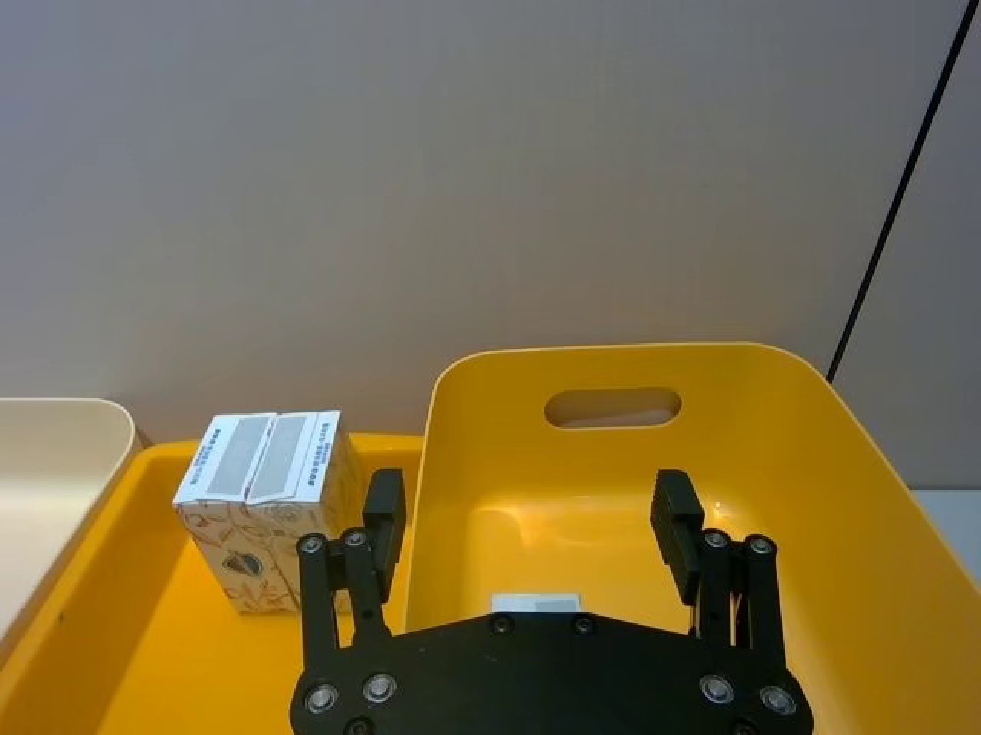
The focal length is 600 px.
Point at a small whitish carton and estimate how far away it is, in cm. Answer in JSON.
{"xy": [209, 501], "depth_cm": 27.7}
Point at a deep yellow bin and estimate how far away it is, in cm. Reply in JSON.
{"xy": [529, 506], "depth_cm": 39.0}
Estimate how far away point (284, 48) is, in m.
0.250
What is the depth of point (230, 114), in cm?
26.8
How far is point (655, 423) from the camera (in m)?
0.371
